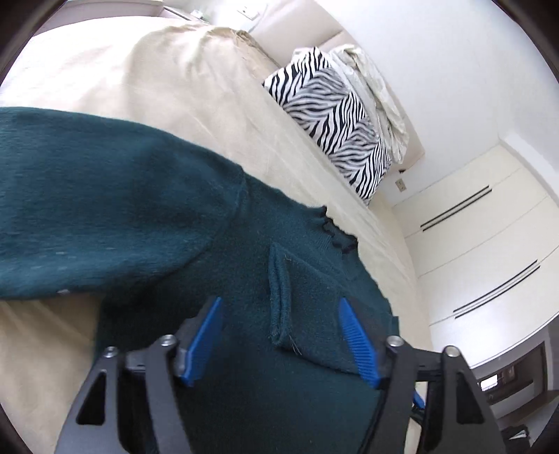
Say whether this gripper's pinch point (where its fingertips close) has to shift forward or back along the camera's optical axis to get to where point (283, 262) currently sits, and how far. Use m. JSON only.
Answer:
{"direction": "forward", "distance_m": 0.071}

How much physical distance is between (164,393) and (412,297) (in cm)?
86.8

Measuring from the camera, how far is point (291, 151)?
1.247 feet

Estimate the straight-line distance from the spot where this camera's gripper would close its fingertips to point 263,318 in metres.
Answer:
0.038

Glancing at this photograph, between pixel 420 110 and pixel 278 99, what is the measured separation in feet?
5.578

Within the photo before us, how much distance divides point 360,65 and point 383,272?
800 millimetres

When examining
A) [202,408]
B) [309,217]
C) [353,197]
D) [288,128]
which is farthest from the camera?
[353,197]

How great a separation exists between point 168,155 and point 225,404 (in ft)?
0.577

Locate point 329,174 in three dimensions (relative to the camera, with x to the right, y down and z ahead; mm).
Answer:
(131, -172, 532)

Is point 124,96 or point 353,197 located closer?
point 124,96

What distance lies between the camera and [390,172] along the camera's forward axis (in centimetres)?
193.6

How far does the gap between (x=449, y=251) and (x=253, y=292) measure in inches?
85.17

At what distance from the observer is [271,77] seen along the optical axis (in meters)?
0.530

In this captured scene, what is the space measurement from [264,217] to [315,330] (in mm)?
124

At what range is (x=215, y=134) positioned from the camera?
220 mm

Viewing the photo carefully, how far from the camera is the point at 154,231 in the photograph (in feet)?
0.367

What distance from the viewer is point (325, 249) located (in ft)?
0.965

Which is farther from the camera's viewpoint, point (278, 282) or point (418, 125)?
point (418, 125)

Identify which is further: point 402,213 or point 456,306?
point 402,213

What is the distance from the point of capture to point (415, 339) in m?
0.535

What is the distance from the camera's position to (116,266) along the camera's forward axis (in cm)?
8.1

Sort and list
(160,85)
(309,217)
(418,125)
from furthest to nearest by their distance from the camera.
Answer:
(418,125) > (309,217) > (160,85)

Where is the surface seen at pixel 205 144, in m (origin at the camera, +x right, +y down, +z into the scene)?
(-0.077, -0.100, 0.198)

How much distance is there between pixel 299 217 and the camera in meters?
0.275

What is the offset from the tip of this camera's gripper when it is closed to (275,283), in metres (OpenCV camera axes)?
(-0.003, 0.002, 0.051)

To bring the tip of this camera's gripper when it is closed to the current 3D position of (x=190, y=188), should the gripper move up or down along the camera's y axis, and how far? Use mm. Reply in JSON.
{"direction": "up", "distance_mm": 74}

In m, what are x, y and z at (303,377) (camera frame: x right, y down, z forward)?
(0.020, 0.117, 0.155)
